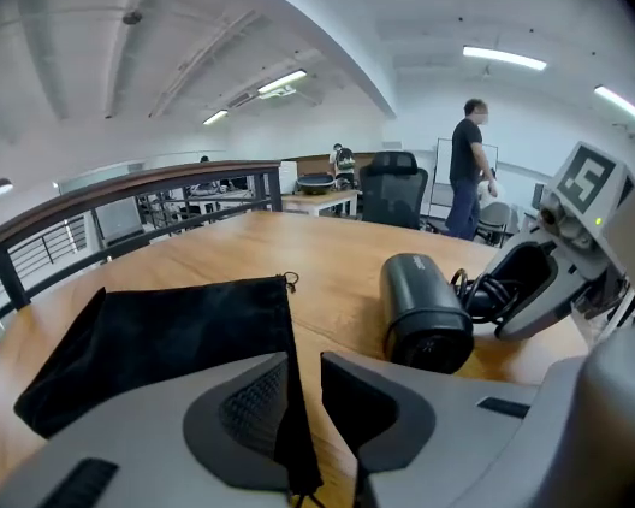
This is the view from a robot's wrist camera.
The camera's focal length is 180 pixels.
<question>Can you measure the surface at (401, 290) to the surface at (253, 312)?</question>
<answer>149 mm</answer>
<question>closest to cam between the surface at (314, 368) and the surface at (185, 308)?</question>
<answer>The surface at (314, 368)</answer>
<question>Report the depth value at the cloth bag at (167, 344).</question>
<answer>134 mm</answer>
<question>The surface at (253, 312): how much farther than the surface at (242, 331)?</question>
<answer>25 mm</answer>
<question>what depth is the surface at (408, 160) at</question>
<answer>1204 mm</answer>
